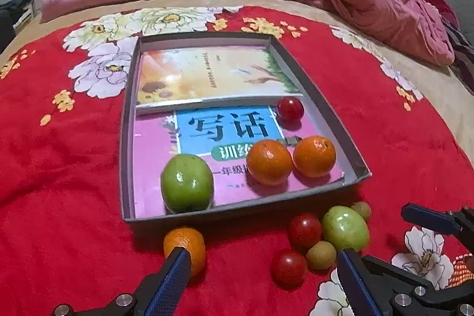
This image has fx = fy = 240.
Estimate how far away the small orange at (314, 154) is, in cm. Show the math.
Real size ≈ 4.0 cm
Edge pixels: (314, 135), (314, 177)
Size in pixels = 177 − 135 = 42 px
Depth = focal length × real size / size in pixels = 240 × 4.0 / 42 = 22.9 cm
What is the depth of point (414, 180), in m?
0.280
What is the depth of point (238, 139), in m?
0.246
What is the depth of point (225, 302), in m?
0.169
